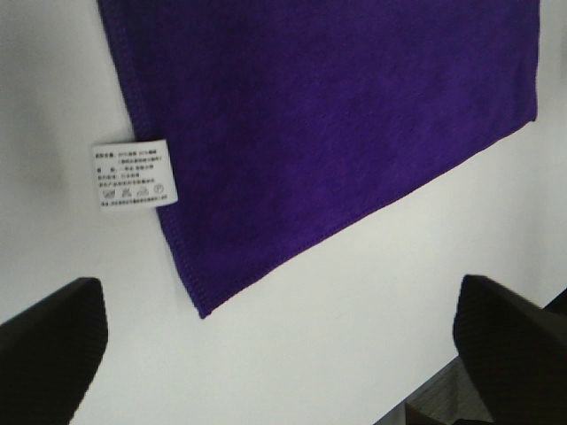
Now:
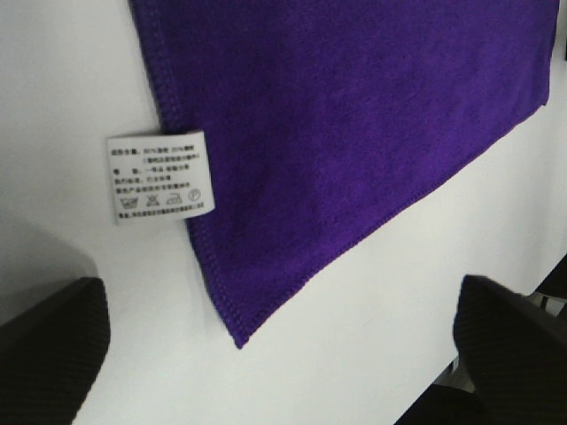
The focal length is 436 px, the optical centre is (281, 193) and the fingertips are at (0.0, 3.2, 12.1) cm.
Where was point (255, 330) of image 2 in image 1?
[218, 305]
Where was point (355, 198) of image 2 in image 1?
[316, 201]
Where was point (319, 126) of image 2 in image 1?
[275, 138]
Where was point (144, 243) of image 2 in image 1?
[122, 226]
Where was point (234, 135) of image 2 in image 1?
[196, 143]
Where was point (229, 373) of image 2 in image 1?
[196, 341]
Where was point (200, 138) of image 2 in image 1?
[162, 144]
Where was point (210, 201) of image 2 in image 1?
[172, 194]
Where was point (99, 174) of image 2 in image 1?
[86, 173]
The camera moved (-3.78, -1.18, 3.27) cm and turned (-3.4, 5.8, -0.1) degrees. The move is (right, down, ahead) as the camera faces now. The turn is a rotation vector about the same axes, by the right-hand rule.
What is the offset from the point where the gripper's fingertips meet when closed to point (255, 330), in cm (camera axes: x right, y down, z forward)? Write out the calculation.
In image 1: (218, 305)
Lens distortion: small
Corrected for the turn = (218, 305) rotated by (3.4, -5.8, 0.1) degrees = (173, 280)
Disparity in x = 173 - 255 = -82 px
Pixels from centre = 173 - 281 = -108 px
Depth = (focal length * move right - pixels from centre * move ahead) / disparity = (436 * (-3.78) - (-108) * 3.27) / (-82) = (-1648.08 - (-353.16)) / (-82) = -1294.92 / (-82) = 15.8 cm
Right of the camera = (x - centre x) * depth / focal length = (255 - 281) * 15.8 / 436 = -0.9 cm
Down from the camera = (y - centre y) * depth / focal length = (330 - 193) * 15.8 / 436 = 5.0 cm
From the fingertips = (right, down, depth) - fingertips = (-0.9, 5.0, 15.8) - (0.0, 3.2, 12.1) = (-0.9, 1.8, 3.7) cm
Between the fingers? no
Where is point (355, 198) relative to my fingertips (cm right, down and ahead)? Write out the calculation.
In image 1: (316, 201)
Lens distortion: small
Corrected for the turn = (316, 201) rotated by (3.4, -5.8, 0.1) degrees = (272, 175)
Disparity in x = 272 - 355 = -83 px
Pixels from centre = 272 - 281 = -9 px
Depth = (focal length * move right - pixels from centre * move ahead) / disparity = (436 * (-3.78) - (-9) * 3.27) / (-83) = (-1648.08 - (-29.43)) / (-83) = -1618.65 / (-83) = 19.5 cm
Right of the camera = (x - centre x) * depth / focal length = (355 - 281) * 19.5 / 436 = 3.3 cm
Down from the camera = (y - centre y) * depth / focal length = (198 - 193) * 19.5 / 436 = 0.2 cm
From the fingertips = (right, down, depth) - fingertips = (3.3, 0.2, 19.5) - (0.0, 3.2, 12.1) = (3.3, -3.0, 7.4) cm
Between the fingers? no
